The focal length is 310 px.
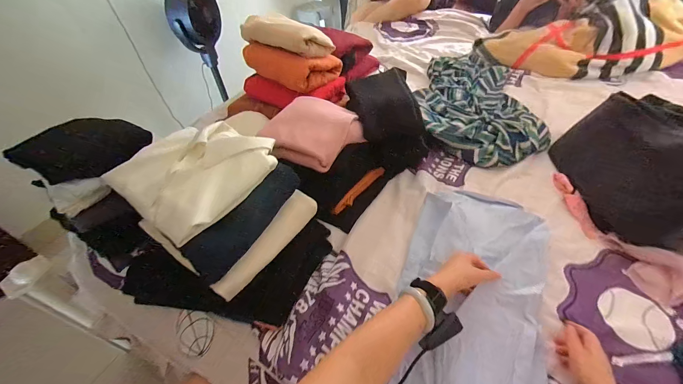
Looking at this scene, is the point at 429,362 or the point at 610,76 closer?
the point at 429,362

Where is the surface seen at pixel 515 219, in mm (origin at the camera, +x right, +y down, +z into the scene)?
(370, 58, 653)

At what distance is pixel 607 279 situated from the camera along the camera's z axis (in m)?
0.572

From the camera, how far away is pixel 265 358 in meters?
0.524

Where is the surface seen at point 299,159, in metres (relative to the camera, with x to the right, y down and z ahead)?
(-0.085, -0.066, 0.623)

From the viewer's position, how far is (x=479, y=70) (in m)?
1.085

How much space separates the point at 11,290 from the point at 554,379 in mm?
1095

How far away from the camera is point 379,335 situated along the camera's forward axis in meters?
0.382

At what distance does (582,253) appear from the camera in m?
0.607

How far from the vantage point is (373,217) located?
0.712 metres

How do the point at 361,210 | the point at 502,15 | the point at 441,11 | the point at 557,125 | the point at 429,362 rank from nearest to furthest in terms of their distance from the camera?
the point at 429,362 < the point at 361,210 < the point at 557,125 < the point at 502,15 < the point at 441,11

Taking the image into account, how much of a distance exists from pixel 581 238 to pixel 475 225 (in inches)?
8.66

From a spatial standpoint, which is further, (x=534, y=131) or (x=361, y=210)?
(x=534, y=131)

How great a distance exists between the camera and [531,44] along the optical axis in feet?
3.446

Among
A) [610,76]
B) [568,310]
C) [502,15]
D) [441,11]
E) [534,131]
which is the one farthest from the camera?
[441,11]

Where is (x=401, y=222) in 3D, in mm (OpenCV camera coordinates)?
(139, 69, 702)

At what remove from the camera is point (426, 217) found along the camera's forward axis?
0.652 meters

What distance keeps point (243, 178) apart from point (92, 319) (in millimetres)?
703

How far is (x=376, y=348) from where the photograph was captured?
0.370 metres

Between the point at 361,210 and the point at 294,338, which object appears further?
the point at 361,210

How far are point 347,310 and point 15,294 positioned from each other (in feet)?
2.497

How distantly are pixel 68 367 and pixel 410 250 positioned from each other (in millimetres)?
978

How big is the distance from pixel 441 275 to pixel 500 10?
4.092ft
